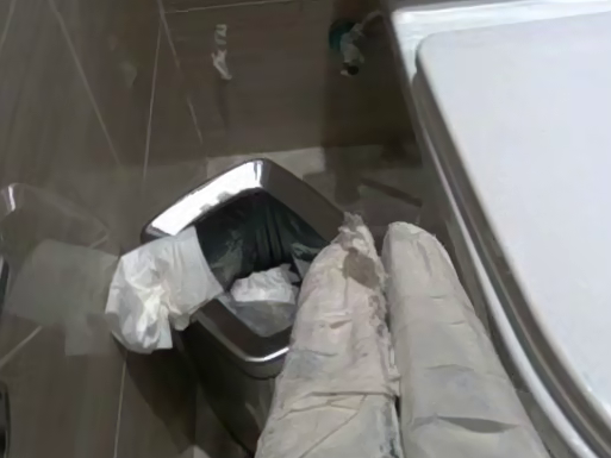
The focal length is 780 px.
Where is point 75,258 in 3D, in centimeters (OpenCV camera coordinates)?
(-18.5, 2.5, 61.6)

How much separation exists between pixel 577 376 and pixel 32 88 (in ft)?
1.38

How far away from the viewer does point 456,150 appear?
60.2 cm

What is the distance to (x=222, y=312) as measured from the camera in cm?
72.2

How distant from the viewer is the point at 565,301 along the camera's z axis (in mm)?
503

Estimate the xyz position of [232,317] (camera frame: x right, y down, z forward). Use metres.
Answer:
(-0.069, 0.085, 0.720)

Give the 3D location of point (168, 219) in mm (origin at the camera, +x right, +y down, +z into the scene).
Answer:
(-142, -7, 796)

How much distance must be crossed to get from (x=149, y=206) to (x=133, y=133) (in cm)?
8.9

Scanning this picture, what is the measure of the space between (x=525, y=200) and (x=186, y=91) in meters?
0.75

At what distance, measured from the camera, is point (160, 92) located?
1.02 m

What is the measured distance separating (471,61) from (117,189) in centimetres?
35.6

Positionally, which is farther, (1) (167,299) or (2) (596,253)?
(1) (167,299)

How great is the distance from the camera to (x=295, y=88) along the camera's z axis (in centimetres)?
120.1

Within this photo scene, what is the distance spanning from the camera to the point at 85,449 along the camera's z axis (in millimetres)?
589

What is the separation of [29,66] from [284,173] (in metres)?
0.33

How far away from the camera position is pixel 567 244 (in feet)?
1.74

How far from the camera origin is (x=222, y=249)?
2.854 feet

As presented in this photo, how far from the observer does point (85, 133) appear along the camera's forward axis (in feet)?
2.22

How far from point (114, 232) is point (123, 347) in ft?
0.37
